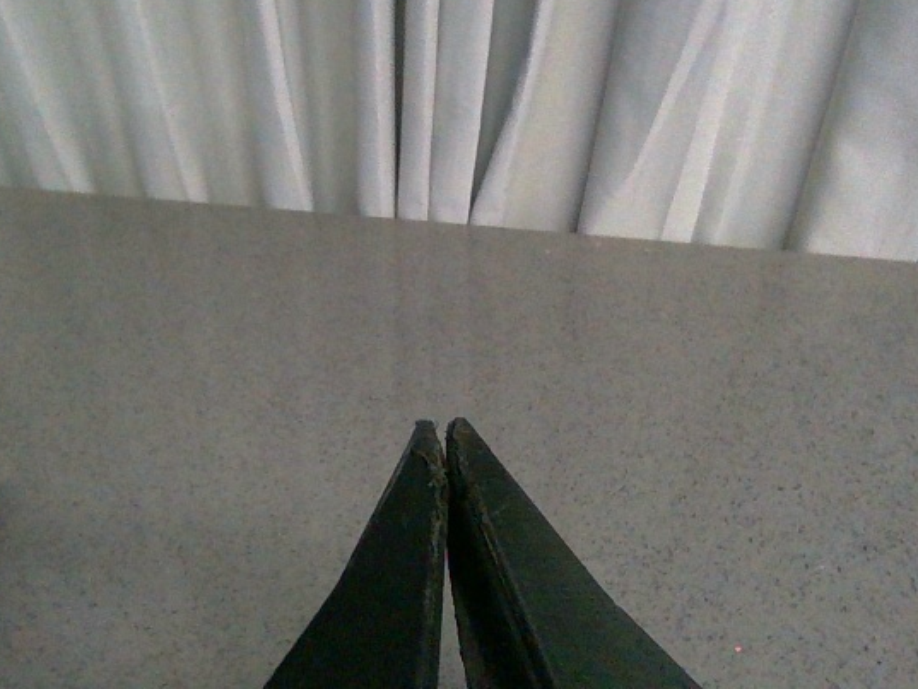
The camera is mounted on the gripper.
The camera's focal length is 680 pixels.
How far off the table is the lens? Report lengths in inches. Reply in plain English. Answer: The camera is at 12.1 inches.
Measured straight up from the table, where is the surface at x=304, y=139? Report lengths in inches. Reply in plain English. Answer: It's 2.9 inches up.
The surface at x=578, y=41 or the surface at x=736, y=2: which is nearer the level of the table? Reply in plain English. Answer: It's the surface at x=578, y=41.
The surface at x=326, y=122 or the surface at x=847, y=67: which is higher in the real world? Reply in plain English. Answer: It's the surface at x=847, y=67.
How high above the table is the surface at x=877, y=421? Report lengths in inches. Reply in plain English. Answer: Its height is 0.0 inches.
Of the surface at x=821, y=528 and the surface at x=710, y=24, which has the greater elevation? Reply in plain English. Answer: It's the surface at x=710, y=24.
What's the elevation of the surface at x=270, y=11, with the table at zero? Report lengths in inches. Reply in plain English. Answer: It's 7.9 inches up.
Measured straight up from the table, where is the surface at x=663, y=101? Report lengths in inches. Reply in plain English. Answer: Its height is 5.7 inches.
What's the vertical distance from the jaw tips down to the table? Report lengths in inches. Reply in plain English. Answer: The tips are 9.2 inches up.
